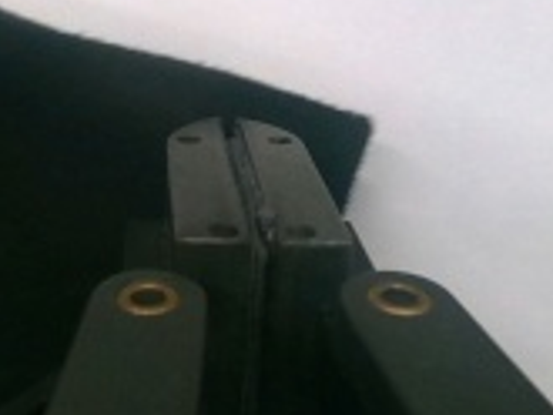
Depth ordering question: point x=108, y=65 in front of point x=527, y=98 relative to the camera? Yes.
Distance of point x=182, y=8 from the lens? Approx. 5.2in.
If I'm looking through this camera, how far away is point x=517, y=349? Approx. 4.7in.
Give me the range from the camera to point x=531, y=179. Approx. 5.2in.
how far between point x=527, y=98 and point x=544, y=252 Approx. 1.2in.
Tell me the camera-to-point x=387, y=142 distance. Approx. 5.1in.
